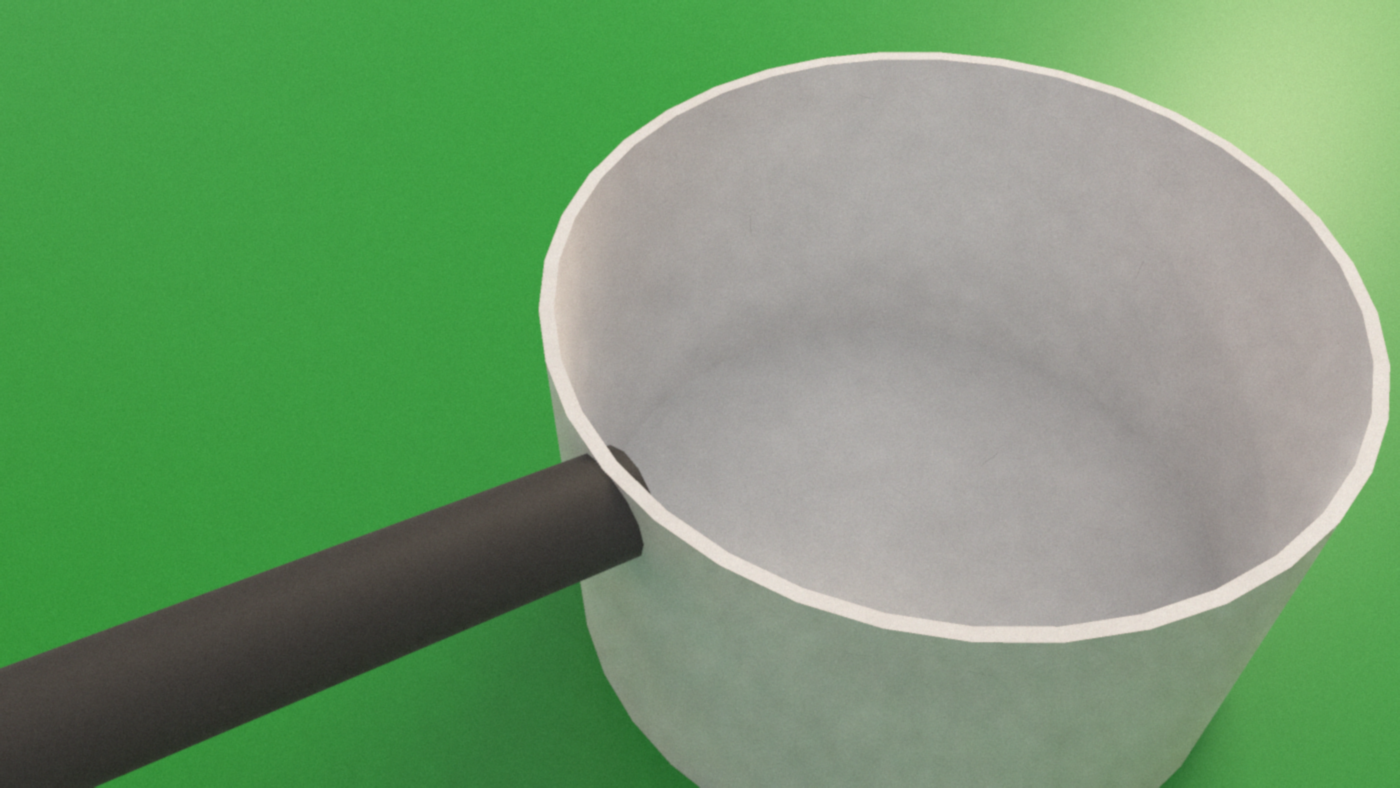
**Question:** From where the camera sits, does the spot at pixel (x=74, y=202) lie nearer than the pot near (x=861, y=434)? Write 1 for yes and 0 for no.
**Answer:** 0

**Question:** Determine the distance from the pot near (x=861, y=434) to the spot at pixel (x=824, y=350). Use centimeters. Leave out the unit.
**Answer:** 3.3

**Question:** For this image, is the camera closer to the spot at pixel (x=462, y=158) or not, when compared with the spot at pixel (x=993, y=372)? Write 1 for yes and 0 for no.
**Answer:** 0

**Question:** What depth would a depth sensor at the camera report for the spot at pixel (x=672, y=783) in centimeters? Leave out the unit.
**Answer:** 30.3

**Question:** Give me the range from the camera to the spot at pixel (x=824, y=350). Use centimeters. Leave out the unit.
**Answer:** 38.9

**Question:** How far does the spot at pixel (x=471, y=567) lie from the point of view of this shot in centimeters? Leave out the unit.
**Answer:** 22.4

**Question:** What's the camera depth reading for the spot at pixel (x=586, y=125) in centimeters? Leave out the unit.
**Answer:** 46.8

**Question:** Length of the straight line joining the spot at pixel (x=993, y=372) and the spot at pixel (x=471, y=567) in centimeters? Leave out the unit.
**Answer:** 20.4

